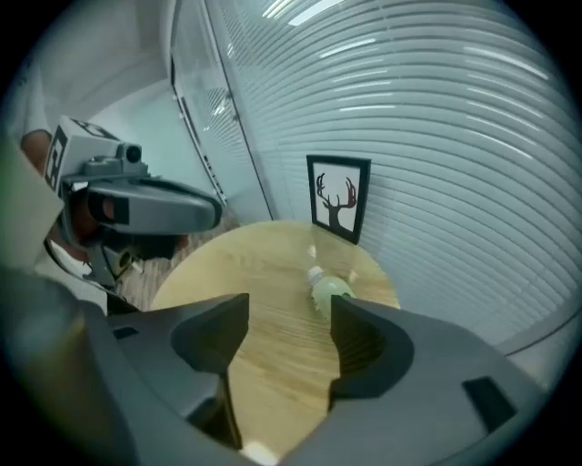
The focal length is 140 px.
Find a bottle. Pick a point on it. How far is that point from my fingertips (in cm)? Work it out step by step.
Where the fingertips would meet: at (282, 295), depth ≈ 10.7 cm
Bottle: at (329, 289), depth ≈ 20.3 cm
Ahead = object depth - fingertip depth = 20.3 - 10.7 = 9.6 cm
Right of the fingertips ≈ 6.9 cm
Down from the fingertips ≈ 4.0 cm
Total distance = sqrt(ahead^2 + right^2 + down^2) = sqrt(9.6^2 + 6.9^2 + 4.0^2) = 12.5 cm
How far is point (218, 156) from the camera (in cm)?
86.6
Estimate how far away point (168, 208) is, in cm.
7.3
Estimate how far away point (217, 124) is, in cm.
61.7
